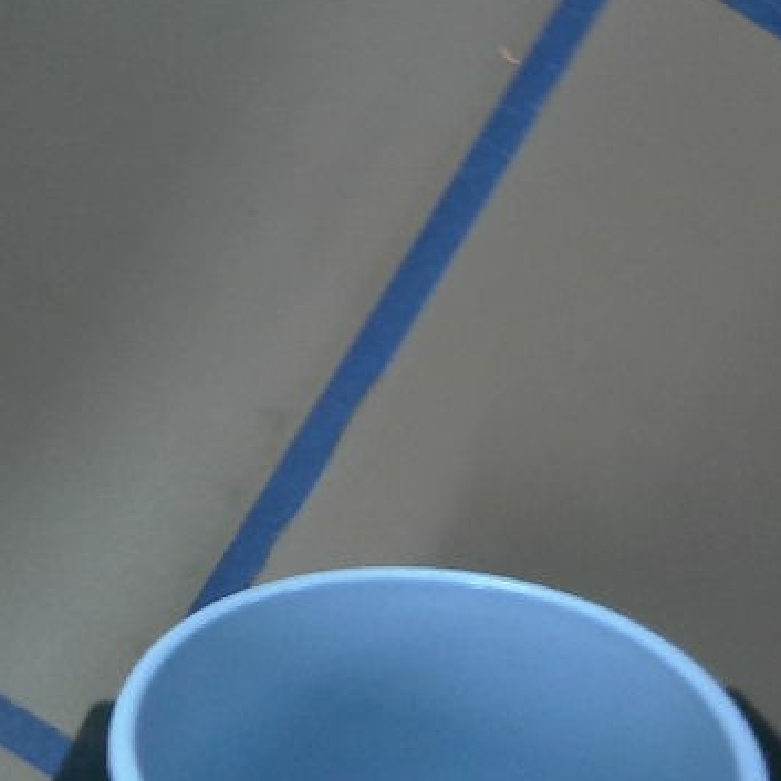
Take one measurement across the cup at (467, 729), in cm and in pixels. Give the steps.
Actual span ≈ 8.0 cm
Endpoints: (109, 729), (751, 729)
Span in pixels = 751 - 109 = 642 px
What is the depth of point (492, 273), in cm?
24.7
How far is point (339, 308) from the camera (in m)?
0.246
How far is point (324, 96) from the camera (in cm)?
24.8
